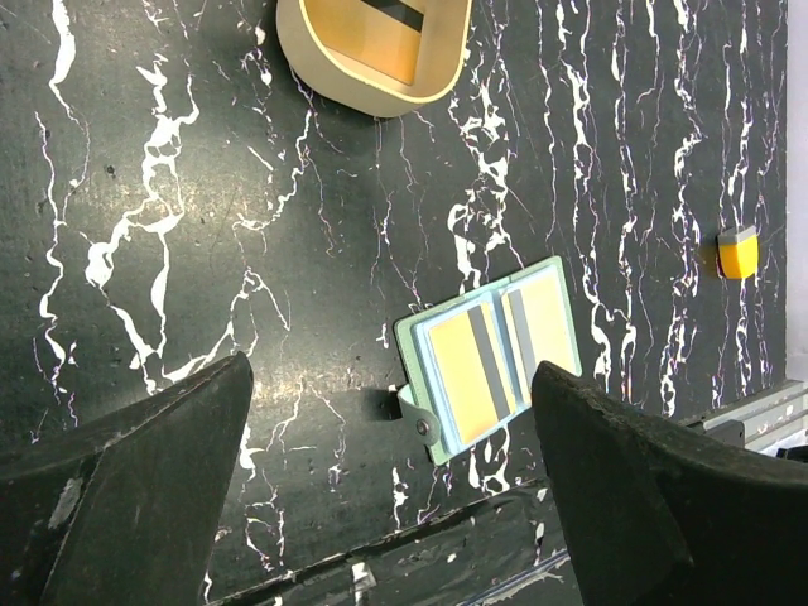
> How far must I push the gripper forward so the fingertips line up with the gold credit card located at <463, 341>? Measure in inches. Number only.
4.6
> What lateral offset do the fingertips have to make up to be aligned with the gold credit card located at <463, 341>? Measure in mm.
right: 47
